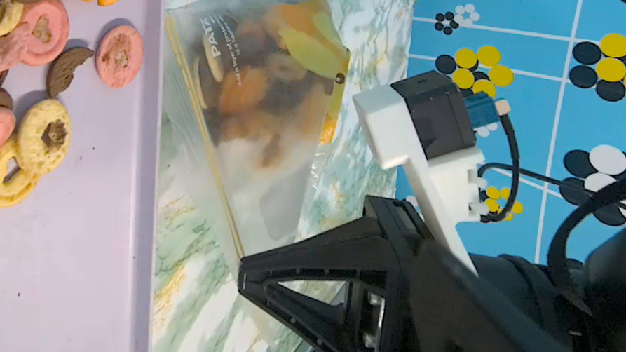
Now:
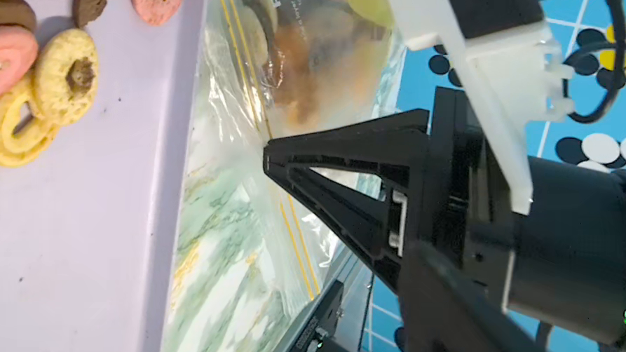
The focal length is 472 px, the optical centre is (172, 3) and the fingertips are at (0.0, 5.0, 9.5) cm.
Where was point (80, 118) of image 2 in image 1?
[57, 166]
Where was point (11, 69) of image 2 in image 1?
out of view
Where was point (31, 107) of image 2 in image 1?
[17, 161]
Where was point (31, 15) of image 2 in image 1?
[7, 97]
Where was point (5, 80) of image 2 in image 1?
out of view
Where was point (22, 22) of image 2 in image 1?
[1, 103]
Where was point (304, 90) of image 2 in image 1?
[268, 129]
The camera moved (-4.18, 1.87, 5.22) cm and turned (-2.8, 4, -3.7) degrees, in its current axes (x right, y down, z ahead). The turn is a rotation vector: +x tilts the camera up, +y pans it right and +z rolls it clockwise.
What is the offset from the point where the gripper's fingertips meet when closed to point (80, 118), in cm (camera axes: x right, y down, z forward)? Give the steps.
In image 1: (57, 166)
Lens distortion: small
With the camera's turn undone = (57, 166) rotated by (2.8, -4, 3.7) degrees = (14, 135)
Parallax in x = 14 − 80 = -66 px
Pixels from centre = 14 − 172 = -158 px
Depth = (focal length × move right − pixels from centre × move ahead) / parallax = (472 × (-4.18) − (-158) × 5.22) / (-66) = (-1972.96 − (-824.76)) / (-66) = -1148.2 / (-66) = 17.4 cm
Right of the camera ≈ -3.4 cm
Down from the camera ≈ 4.0 cm
Offset = (right, down, depth) − fingertips = (-3.4, 4.0, 17.4) − (0.0, 5.0, 9.5) = (-3.4, -1.0, 7.9) cm
If I closed now, would that point be between the fingertips? no
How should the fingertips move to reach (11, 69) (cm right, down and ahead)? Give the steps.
In image 1: out of view, so can't triangulate
Depth by eye ≈ 14.2 cm
Right of the camera = (x − centre x) × depth / focal length = (11 − 172) × 14.2 / 472 = -4.8 cm
Down from the camera = (y − centre y) × depth / focal length = (69 − 3) × 14.2 / 472 = 2.0 cm
Offset = (right, down, depth) − fingertips = (-4.8, 2.0, 14.2) − (0.0, 5.0, 9.5) = (-4.8, -3.0, 4.7) cm
If I closed now, would that point be between the fingertips? no
